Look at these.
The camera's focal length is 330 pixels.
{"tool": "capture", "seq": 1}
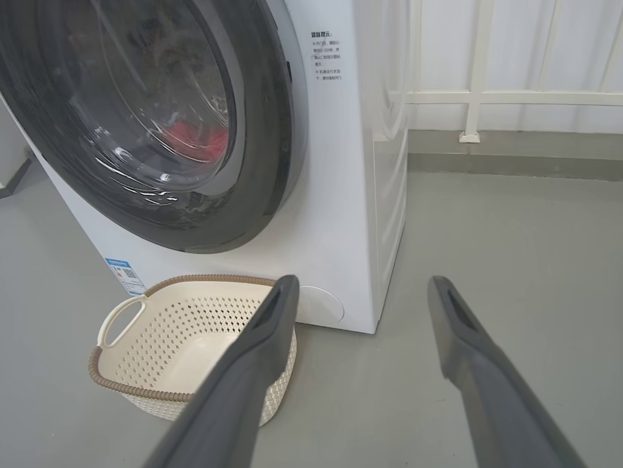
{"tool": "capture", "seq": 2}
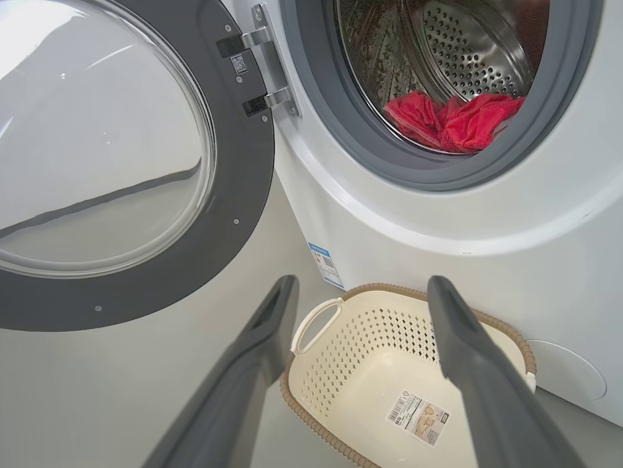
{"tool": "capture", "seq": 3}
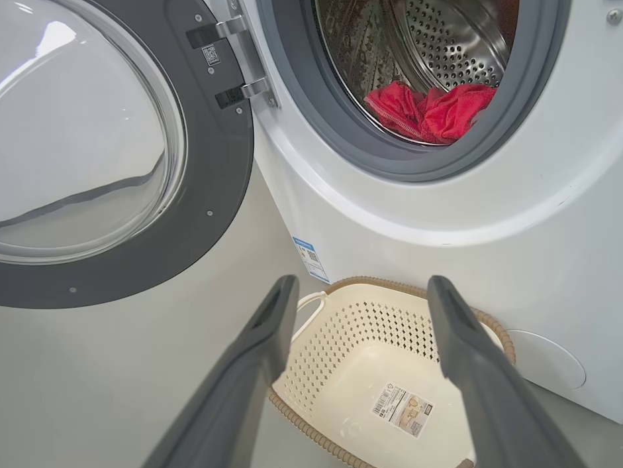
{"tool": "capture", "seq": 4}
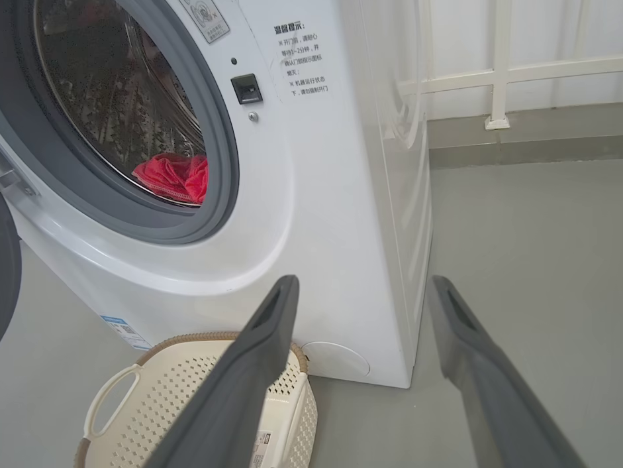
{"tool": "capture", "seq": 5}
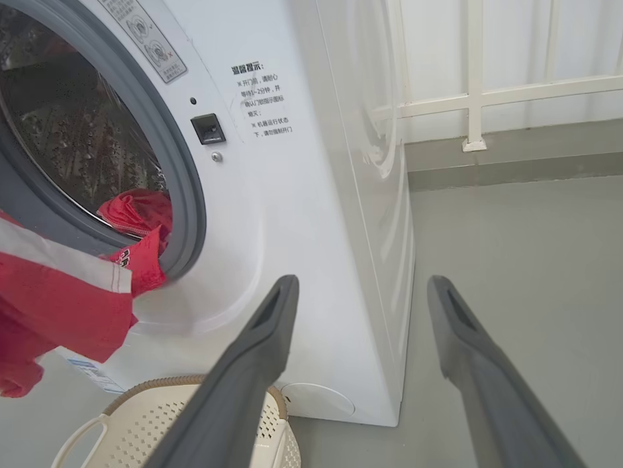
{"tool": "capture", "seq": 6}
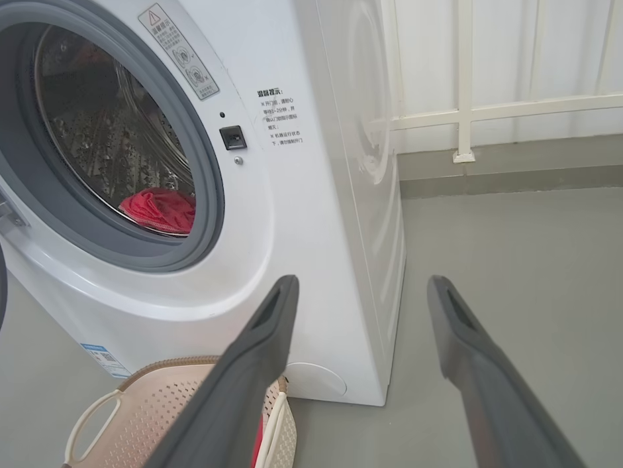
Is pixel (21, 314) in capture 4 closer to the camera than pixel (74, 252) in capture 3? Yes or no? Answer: no
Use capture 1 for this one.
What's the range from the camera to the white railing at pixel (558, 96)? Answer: about 896 millimetres
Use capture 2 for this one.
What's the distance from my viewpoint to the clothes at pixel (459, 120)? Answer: about 363 millimetres
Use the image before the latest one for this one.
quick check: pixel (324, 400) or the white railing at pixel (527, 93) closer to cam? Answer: pixel (324, 400)
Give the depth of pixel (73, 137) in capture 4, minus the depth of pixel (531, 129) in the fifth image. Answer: -475 millimetres
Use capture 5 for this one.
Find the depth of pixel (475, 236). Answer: about 739 millimetres
